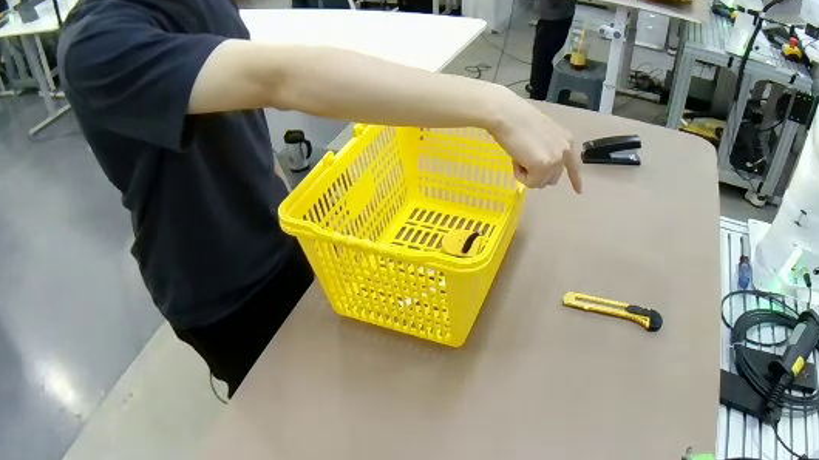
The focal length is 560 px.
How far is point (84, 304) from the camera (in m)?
1.963
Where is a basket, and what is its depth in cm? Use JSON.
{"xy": [373, 212], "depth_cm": 81.1}
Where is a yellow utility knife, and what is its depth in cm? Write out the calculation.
Location: (640, 315)
Edges: (564, 294), (662, 323)
Apparent size = sqrt((662 - 564)^2 + (323 - 294)^2) = 102 px
Real size: about 14.6 cm
Depth = focal length * real size / apparent size = 560 * 14.6 / 102 = 80.2 cm
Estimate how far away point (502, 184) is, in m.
0.862
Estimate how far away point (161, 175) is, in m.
0.665
